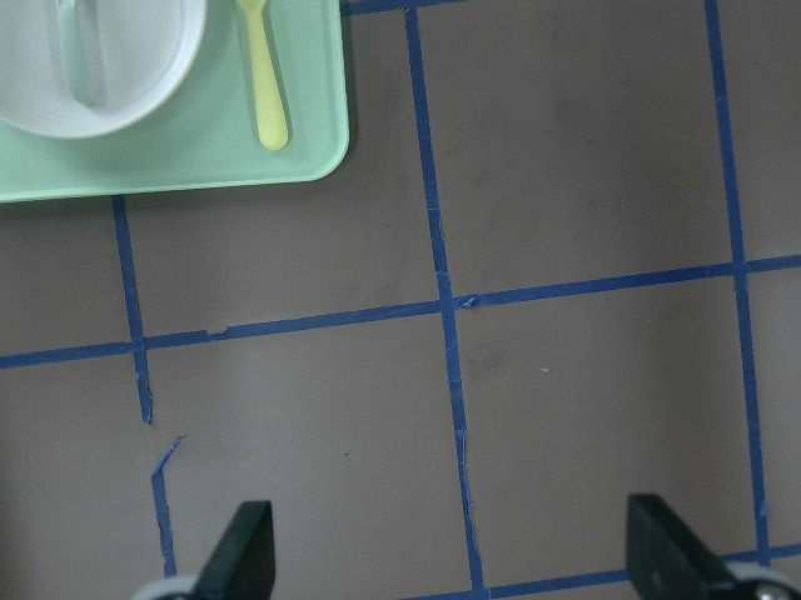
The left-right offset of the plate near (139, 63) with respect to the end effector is 21.4 centimeters to the left.
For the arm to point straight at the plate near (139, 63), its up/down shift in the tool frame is 20.9 centimeters up.
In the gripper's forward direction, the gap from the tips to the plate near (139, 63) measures 30.0 centimeters.
